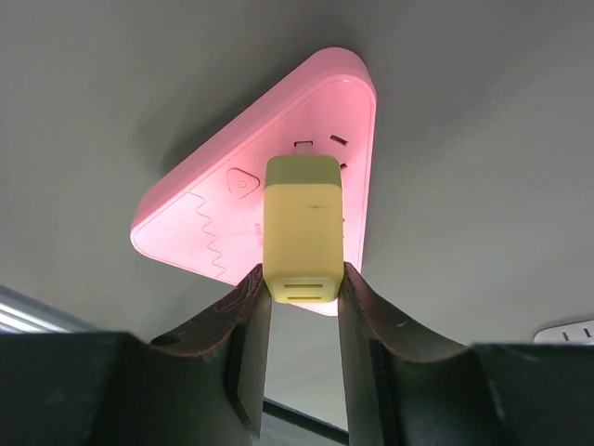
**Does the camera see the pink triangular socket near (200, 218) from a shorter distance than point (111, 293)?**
yes

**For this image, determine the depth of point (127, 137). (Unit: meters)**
0.195

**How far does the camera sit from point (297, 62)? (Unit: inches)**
6.1

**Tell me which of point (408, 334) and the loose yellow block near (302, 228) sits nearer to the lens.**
point (408, 334)

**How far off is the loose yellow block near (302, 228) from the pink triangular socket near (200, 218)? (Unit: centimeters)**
6.2

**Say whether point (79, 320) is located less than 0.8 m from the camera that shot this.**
yes

